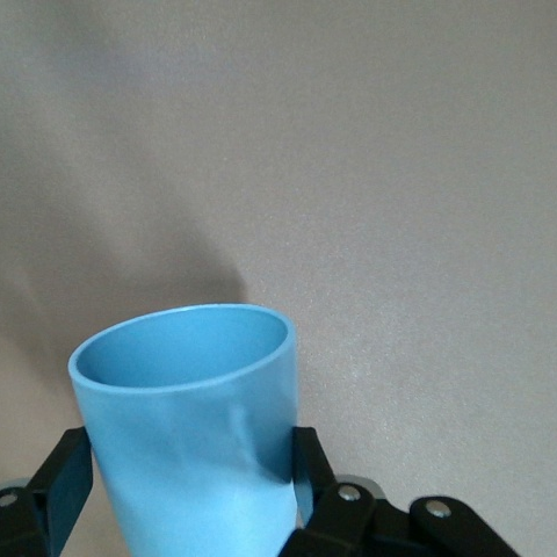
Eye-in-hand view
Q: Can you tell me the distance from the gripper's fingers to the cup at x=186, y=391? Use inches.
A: 1.9 inches.
